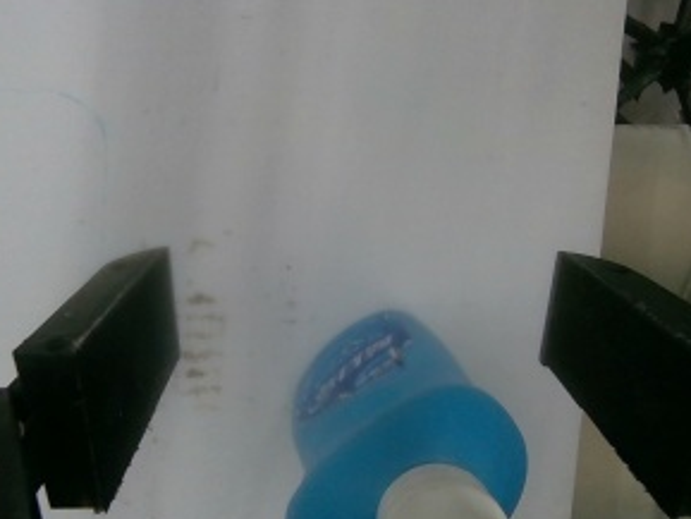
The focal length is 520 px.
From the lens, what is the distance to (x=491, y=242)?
31.8 centimetres

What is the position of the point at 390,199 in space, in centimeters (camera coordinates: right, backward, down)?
(2.6, -31.2, -3.6)

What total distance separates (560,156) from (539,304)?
9.0 centimetres

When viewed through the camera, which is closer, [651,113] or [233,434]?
[233,434]

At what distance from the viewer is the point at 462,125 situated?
0.313 meters

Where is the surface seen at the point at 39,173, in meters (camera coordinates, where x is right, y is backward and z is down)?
(-0.183, -0.297, -0.051)

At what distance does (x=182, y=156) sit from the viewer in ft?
0.992

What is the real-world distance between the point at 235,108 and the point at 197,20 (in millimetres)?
56

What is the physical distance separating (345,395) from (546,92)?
0.220m

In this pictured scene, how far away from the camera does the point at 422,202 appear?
31.4cm

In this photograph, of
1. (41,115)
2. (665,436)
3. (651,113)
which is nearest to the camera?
(665,436)

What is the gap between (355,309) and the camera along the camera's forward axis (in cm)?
31.4

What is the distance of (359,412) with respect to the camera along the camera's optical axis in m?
0.194

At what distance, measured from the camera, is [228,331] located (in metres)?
0.309

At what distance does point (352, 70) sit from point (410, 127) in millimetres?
48

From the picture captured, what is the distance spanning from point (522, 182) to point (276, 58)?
0.164m

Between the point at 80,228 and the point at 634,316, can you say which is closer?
the point at 634,316

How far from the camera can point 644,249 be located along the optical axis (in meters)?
0.456

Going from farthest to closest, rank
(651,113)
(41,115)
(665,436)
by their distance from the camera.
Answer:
(651,113), (41,115), (665,436)

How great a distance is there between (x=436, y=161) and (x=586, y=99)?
97 millimetres

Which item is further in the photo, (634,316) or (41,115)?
(41,115)

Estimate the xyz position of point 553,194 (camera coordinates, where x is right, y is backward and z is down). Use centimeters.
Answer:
(12.4, -32.0, -3.9)

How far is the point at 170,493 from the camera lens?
0.312 m
